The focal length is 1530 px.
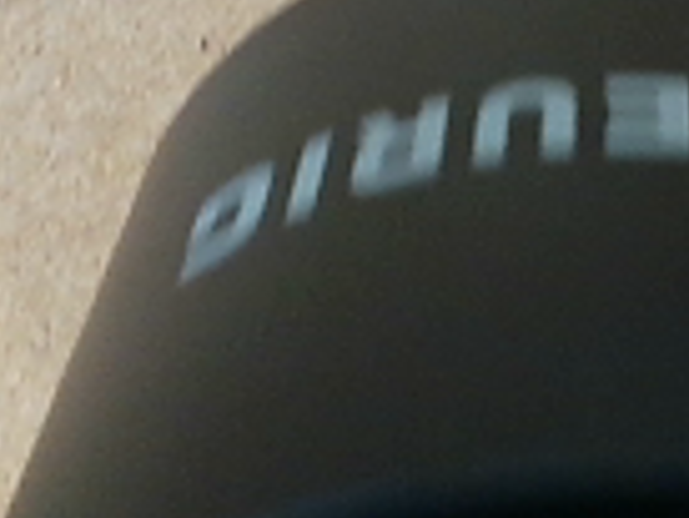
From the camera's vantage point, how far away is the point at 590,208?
114 millimetres

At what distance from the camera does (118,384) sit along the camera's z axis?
12.7 cm

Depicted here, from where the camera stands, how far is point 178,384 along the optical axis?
11.9cm

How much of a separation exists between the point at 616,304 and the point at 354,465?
0.069ft

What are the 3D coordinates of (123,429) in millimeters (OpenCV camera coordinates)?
(-16, 13, 120)

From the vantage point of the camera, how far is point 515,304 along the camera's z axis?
107 mm

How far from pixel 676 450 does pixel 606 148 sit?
0.033 metres

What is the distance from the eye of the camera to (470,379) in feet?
0.337

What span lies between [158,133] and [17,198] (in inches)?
1.88

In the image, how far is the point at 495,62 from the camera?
13.3 centimetres

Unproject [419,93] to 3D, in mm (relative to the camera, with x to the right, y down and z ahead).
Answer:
(6, -14, 133)

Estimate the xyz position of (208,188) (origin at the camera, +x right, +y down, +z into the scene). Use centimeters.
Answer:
(-1.2, -0.6, 14.2)

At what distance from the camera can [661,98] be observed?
0.124 metres

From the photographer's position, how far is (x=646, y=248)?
0.360ft

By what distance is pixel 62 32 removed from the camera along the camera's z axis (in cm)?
40.5
